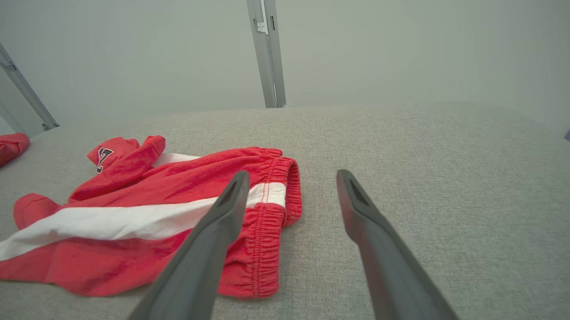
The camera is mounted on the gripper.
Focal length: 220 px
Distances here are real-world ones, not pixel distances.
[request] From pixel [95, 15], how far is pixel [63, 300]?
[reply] 0.848 m
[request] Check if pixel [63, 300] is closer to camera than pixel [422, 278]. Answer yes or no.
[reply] No
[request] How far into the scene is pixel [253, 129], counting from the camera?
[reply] 0.353 m
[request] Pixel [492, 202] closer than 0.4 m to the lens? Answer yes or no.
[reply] Yes
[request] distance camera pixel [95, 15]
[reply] 0.652 m
